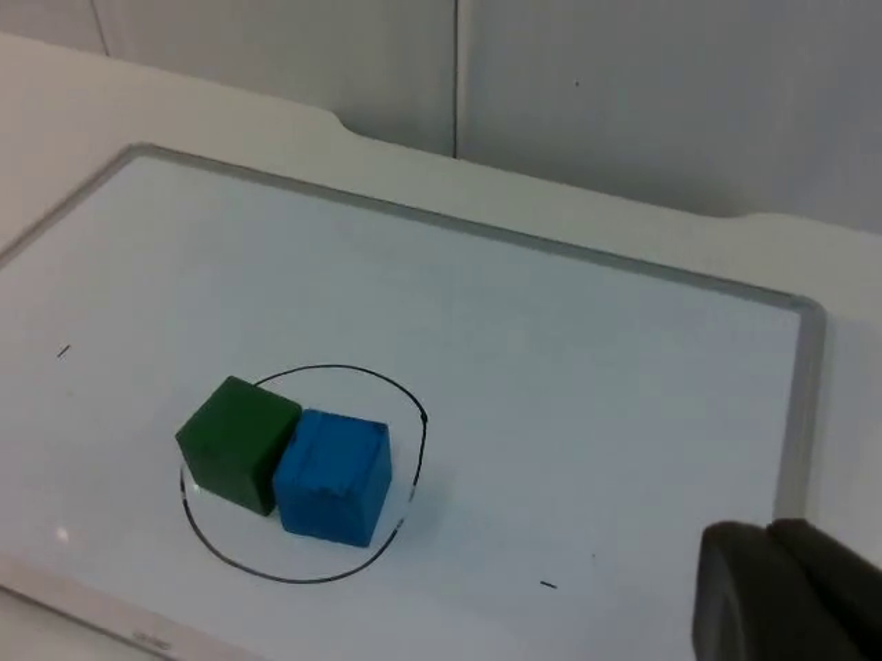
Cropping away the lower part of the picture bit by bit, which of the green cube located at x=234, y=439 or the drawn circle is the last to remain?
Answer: the green cube
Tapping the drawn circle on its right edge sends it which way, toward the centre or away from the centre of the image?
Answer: away from the centre
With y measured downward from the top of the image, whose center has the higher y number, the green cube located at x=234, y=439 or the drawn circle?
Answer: the drawn circle
